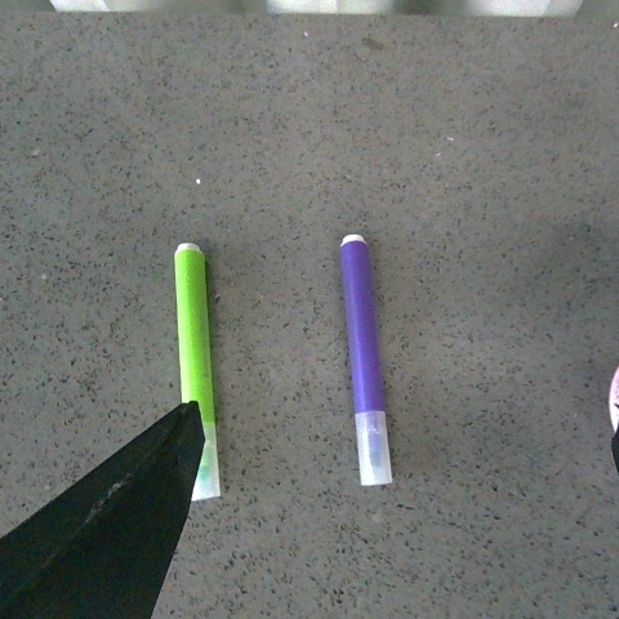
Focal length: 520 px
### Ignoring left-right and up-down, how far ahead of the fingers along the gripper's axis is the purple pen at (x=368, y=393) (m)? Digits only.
0.129

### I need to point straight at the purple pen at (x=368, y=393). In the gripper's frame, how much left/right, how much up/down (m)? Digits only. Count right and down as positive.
[-0.004, 0.094]

